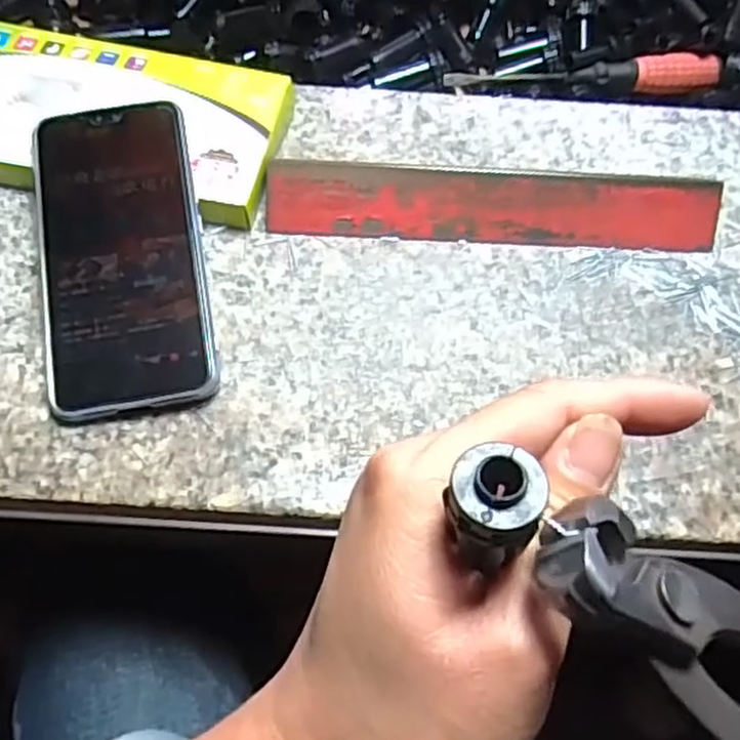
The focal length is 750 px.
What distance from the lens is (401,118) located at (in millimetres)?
434

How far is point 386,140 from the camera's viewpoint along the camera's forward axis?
16.79 inches

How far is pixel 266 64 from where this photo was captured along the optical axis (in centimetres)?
46.2

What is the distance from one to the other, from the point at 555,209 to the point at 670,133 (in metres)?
0.106

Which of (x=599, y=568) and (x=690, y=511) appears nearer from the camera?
(x=599, y=568)

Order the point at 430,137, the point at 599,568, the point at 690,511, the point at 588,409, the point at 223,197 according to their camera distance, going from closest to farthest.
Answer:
the point at 599,568
the point at 588,409
the point at 690,511
the point at 223,197
the point at 430,137

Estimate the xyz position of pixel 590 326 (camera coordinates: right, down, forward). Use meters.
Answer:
(0.109, -0.022, 0.373)

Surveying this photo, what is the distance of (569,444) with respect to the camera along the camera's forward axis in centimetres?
17.4

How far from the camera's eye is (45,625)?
41.6 cm

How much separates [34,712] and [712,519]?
0.363 m

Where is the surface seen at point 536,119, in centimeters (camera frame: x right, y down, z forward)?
(9.6, -14.5, 43.7)

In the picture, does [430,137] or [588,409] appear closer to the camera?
[588,409]

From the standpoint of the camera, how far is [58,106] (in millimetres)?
401

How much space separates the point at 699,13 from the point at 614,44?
5.8cm

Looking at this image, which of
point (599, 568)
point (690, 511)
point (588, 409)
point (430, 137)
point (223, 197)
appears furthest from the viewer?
point (430, 137)

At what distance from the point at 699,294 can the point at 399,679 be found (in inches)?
11.64

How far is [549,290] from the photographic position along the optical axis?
1.254 feet

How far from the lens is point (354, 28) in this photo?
0.485 m

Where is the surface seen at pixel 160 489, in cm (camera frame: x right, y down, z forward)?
(-9.1, 5.2, 32.8)

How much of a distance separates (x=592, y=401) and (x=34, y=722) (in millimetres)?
379

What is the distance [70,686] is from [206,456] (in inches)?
6.59

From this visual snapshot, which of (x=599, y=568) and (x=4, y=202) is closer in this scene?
(x=599, y=568)

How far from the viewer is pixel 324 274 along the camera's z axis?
38.3cm
